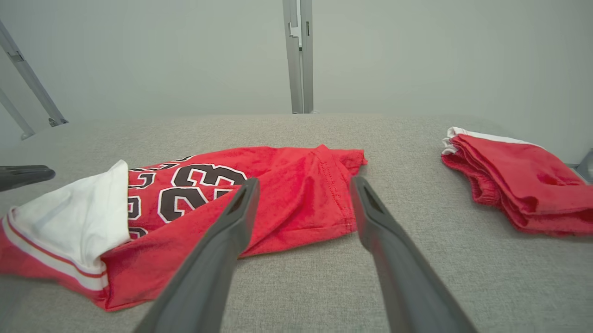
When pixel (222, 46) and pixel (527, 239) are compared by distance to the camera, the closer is pixel (527, 239).
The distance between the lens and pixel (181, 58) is 71.2 cm.
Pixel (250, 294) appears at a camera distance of 19.7 cm.
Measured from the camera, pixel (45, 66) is 76.9 cm away.
